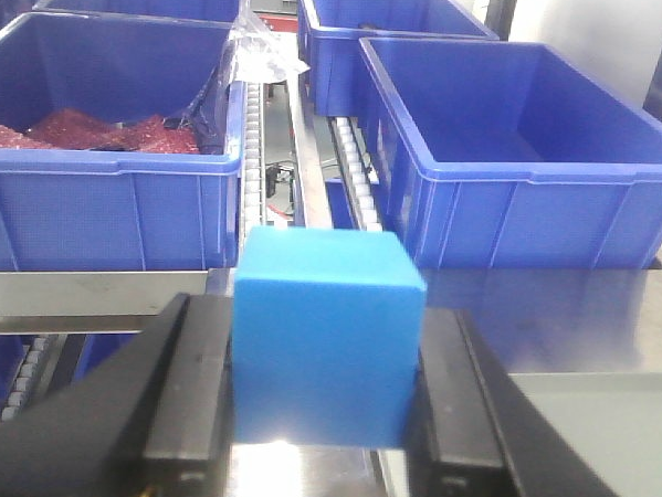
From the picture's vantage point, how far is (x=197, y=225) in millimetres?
592

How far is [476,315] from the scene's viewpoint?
0.59m

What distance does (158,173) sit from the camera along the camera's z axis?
54.0 cm

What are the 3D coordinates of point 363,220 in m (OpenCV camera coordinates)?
(0.046, -0.040, 0.788)

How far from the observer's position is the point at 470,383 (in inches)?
3.71

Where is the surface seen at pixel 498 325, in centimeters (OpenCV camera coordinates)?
(17.1, 7.8, 57.8)

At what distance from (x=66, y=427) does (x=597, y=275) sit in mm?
700

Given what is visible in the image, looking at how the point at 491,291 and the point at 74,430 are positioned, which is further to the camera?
the point at 491,291

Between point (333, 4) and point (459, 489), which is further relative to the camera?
point (333, 4)

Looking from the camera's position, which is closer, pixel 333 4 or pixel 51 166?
pixel 51 166

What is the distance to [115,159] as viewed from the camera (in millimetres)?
517

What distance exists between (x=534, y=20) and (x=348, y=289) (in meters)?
1.39

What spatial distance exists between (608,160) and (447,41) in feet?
1.10

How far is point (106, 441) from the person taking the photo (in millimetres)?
68

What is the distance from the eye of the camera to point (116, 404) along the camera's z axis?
77mm

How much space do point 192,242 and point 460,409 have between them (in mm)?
546

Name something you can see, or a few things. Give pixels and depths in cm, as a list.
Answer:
- empty blue bin (522, 149): 99.7 cm
- shelf (81, 294): 61.9 cm
- blue block (328, 337): 9.7 cm

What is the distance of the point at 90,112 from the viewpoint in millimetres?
922
